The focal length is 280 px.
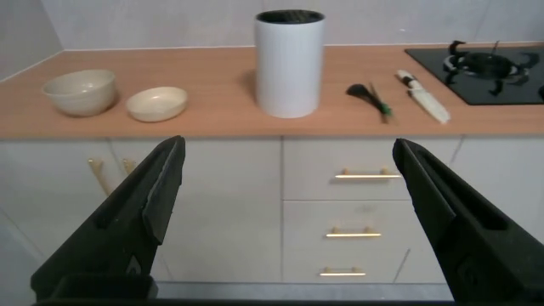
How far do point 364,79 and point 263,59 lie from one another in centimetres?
34.3

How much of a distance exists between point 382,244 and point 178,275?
2.261ft

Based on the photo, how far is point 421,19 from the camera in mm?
963

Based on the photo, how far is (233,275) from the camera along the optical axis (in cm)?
95.0

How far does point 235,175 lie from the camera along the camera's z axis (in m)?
0.66

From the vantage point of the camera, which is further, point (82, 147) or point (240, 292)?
point (240, 292)

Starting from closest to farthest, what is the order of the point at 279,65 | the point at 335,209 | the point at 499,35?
the point at 279,65
the point at 335,209
the point at 499,35

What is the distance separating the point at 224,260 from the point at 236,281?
142 millimetres

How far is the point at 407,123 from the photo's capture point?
57.4 centimetres

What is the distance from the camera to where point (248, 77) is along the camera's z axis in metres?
0.78

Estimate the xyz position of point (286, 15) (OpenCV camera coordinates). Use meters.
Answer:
(0.030, -0.275, 0.558)

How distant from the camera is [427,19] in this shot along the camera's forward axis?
3.160 feet

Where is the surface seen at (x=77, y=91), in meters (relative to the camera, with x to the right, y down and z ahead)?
(-0.463, -0.147, 0.664)

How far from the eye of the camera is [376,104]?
2.029 ft

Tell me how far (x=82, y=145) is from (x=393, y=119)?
26.43 inches

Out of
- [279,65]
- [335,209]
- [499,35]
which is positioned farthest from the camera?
[499,35]

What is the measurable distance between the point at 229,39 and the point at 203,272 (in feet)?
2.71

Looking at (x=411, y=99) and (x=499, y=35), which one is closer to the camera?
(x=411, y=99)

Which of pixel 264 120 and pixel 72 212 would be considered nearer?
pixel 264 120

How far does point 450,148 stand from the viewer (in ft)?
1.99

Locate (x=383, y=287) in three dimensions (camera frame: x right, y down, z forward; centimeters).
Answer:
(41.5, 49.9, 102.7)

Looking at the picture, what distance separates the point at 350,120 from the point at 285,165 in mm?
173

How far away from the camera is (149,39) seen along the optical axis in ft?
3.38
